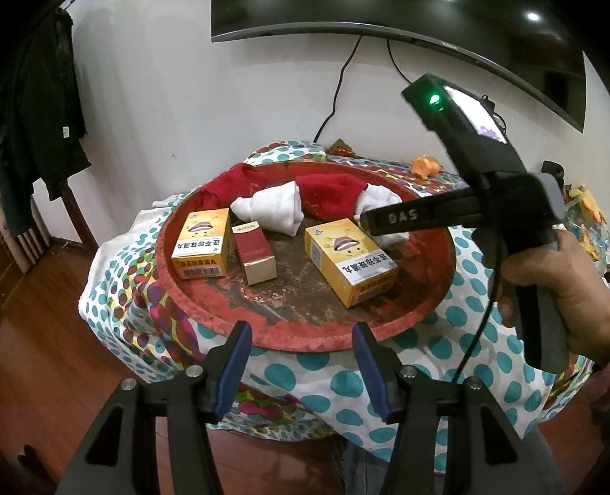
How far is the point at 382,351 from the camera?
0.287 feet

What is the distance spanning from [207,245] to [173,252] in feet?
0.119

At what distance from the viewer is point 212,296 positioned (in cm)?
20.5

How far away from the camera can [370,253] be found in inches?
8.05

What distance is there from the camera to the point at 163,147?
591mm

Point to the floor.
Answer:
[45, 342]

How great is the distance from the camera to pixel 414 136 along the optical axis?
0.452 metres

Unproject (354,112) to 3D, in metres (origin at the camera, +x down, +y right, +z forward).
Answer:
(-0.350, 0.123, 0.452)

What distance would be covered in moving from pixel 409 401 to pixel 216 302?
179mm

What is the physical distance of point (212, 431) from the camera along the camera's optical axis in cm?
59.6

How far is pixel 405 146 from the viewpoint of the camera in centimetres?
47.8

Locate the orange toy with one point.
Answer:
[426, 166]

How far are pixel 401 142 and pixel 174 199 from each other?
0.671 meters

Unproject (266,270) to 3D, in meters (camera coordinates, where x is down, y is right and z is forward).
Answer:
(0.007, -0.031, 0.210)

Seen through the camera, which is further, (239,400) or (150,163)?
(150,163)

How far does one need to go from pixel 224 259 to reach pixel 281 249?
0.065m

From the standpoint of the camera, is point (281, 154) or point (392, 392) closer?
point (392, 392)

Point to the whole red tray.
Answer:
(305, 335)

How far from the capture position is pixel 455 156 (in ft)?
0.332

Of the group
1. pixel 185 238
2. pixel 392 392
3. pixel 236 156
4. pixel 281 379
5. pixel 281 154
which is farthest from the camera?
pixel 236 156

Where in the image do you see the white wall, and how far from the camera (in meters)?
(198, 114), 0.509 meters

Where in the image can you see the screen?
(381, 23)
